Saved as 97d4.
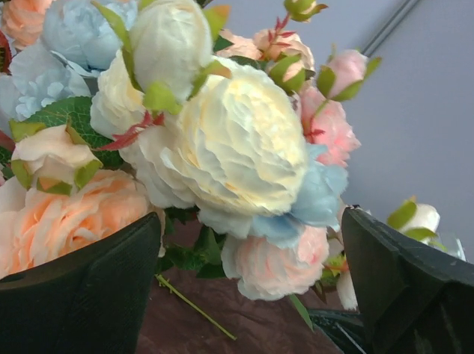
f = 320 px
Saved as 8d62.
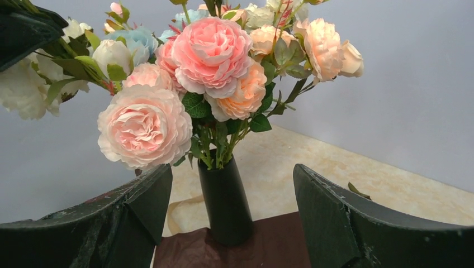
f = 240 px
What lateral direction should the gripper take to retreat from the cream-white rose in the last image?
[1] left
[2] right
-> 1
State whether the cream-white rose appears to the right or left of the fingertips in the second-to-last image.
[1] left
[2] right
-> 1
